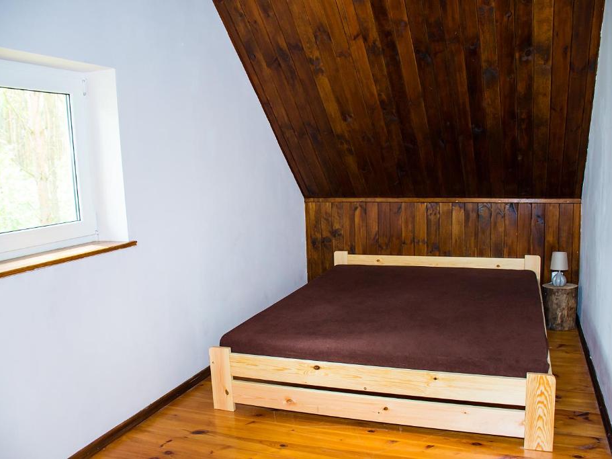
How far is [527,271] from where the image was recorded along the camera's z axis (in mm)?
3850

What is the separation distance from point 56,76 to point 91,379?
1323 mm

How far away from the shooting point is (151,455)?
2.37m

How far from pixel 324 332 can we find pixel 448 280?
1.28 metres

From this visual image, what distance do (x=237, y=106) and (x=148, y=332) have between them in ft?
5.16

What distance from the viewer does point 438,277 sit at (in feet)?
12.3

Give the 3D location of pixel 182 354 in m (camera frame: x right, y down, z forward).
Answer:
(-0.66, 0.67, 3.04)

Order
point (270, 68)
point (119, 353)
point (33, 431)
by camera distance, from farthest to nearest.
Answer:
point (270, 68) > point (119, 353) > point (33, 431)

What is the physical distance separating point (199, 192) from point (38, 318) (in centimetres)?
125

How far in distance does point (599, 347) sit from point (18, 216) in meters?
2.77

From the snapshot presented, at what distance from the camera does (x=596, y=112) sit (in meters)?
3.23

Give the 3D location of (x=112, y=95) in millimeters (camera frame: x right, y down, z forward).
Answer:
(-884, -611, 2596)

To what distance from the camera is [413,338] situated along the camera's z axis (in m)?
2.54

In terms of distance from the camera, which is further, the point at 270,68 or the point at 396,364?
the point at 270,68

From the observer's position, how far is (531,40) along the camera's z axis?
3036mm

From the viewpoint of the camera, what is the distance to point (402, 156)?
4.07m

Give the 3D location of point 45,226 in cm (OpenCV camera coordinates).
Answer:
(-112, -1, 245)

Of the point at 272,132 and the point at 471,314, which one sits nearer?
the point at 471,314

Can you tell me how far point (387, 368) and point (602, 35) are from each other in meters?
2.06

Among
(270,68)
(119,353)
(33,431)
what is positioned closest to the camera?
(33,431)

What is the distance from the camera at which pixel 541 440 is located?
2226 millimetres

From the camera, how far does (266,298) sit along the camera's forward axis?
13.2ft
